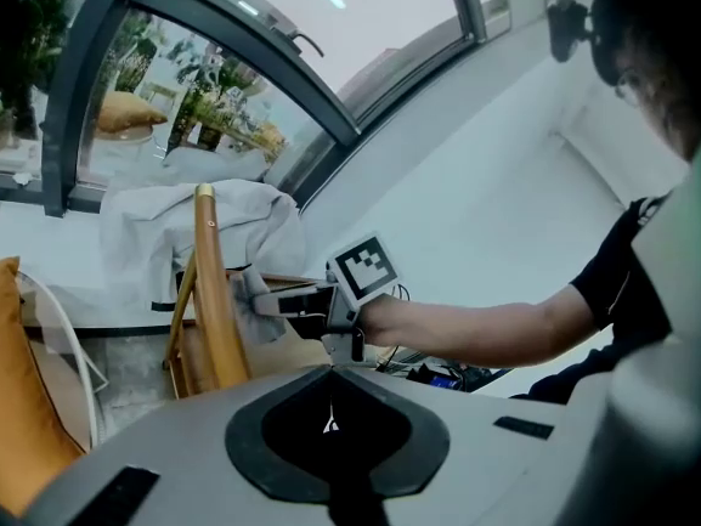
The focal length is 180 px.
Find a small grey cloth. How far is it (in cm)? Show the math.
Pixel: (256, 329)
Edges: (235, 273), (269, 342)
Size in the image = √((269 − 235)² + (342 − 273)²) = 77 px
True size ≈ 10.5 cm
Depth = focal length × true size ÷ size in the image = 180 × 10.5 ÷ 77 = 24.5 cm
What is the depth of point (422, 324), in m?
0.19
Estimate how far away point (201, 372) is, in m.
0.34
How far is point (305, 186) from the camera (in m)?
0.78
